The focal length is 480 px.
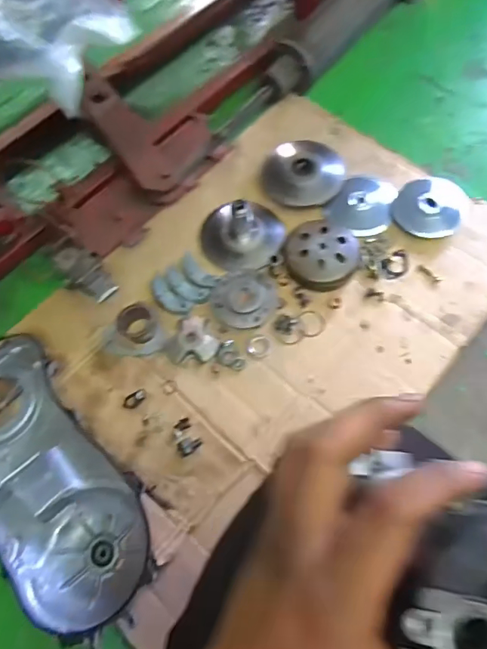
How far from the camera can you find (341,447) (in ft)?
0.64

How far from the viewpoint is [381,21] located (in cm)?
114.3

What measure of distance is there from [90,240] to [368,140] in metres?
0.59

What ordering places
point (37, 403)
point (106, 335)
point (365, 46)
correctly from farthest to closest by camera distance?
point (365, 46), point (106, 335), point (37, 403)

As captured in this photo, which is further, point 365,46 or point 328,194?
point 365,46

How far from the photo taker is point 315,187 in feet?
2.93

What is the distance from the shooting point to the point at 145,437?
739 mm

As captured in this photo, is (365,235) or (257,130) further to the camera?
(257,130)

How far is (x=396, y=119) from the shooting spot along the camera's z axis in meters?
1.00

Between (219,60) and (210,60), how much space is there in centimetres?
2.1

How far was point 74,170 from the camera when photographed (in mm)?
1026

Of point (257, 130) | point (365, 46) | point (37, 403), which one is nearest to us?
point (37, 403)

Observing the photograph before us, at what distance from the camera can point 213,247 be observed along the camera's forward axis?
892 millimetres

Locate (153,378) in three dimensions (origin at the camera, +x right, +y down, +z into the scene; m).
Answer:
(-0.145, 0.088, 0.773)

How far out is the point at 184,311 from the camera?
813 mm

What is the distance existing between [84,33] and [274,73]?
0.72 m

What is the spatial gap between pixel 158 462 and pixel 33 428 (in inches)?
7.78

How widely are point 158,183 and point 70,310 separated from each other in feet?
0.90

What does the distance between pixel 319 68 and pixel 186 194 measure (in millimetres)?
377

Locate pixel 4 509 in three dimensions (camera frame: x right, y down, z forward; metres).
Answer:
(-0.334, 0.259, 0.678)

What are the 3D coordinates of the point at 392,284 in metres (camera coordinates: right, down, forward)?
(0.268, -0.072, 0.846)

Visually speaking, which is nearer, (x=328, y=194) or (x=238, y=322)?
(x=238, y=322)

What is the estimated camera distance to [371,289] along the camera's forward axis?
81.4 centimetres
